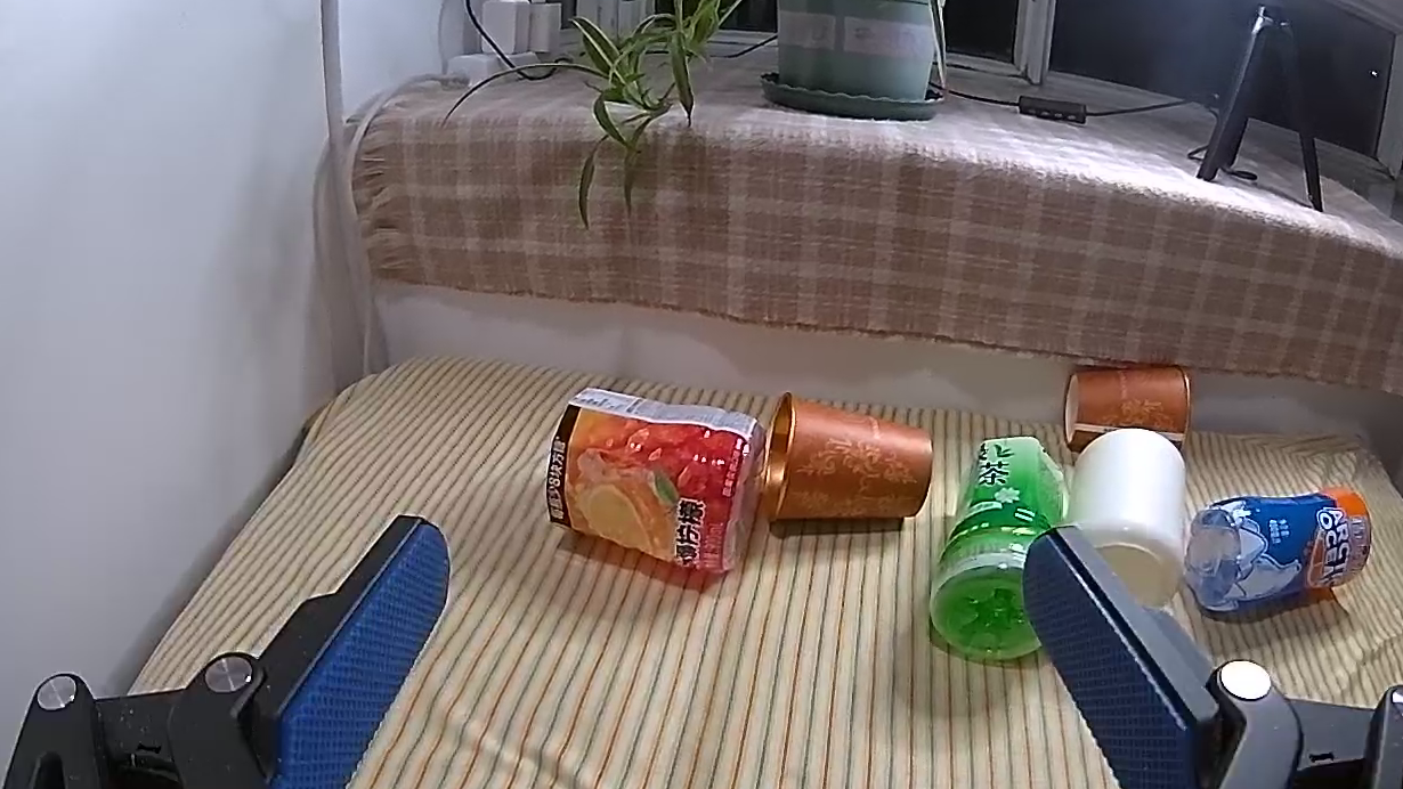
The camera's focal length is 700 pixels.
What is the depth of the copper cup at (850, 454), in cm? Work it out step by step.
True size ≈ 5.9 cm
Edge pixels: (840, 518), (857, 413)
Size in pixels = sqrt((857 - 840)^2 + (518 - 413)^2) = 106 px
Depth = focal length * true size / size in pixels = 700 * 5.9 / 106 = 39.0 cm
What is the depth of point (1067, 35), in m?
1.032
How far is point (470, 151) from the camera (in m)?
0.463
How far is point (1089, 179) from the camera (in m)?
0.413
